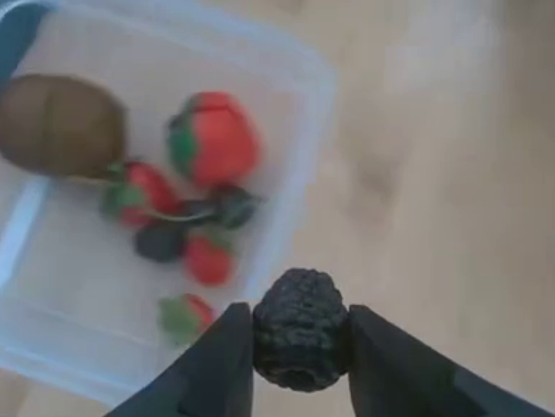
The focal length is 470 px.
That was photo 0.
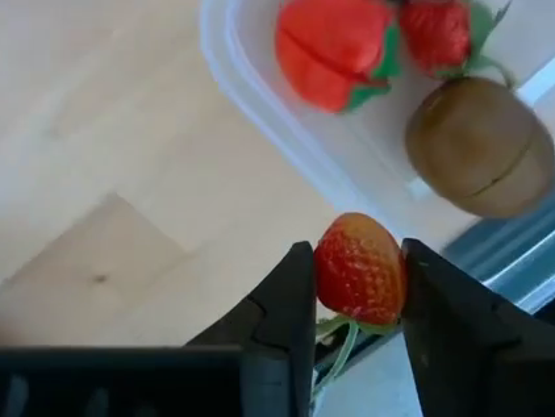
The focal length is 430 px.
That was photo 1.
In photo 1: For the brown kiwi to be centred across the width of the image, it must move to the left.
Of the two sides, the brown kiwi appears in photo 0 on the left.
